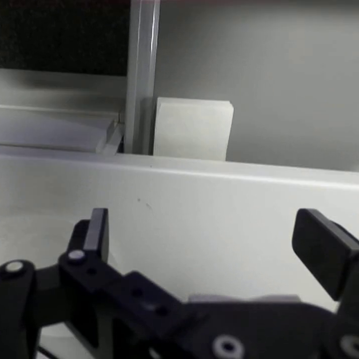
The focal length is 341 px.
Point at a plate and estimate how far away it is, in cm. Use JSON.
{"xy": [17, 244], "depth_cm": 41.5}
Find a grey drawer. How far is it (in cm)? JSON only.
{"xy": [296, 84], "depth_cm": 48.8}
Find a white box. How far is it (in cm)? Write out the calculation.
Location: (193, 129)
Endpoints: (154, 125), (230, 131)
Apparent size = √((230 − 154)² + (131 − 125)²) = 76 px
True size ≈ 10.8 cm
Depth = focal length × true size ÷ apparent size = 341 × 10.8 ÷ 76 = 48.5 cm
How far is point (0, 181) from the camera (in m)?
0.390
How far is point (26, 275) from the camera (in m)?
0.105
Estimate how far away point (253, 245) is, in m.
0.389
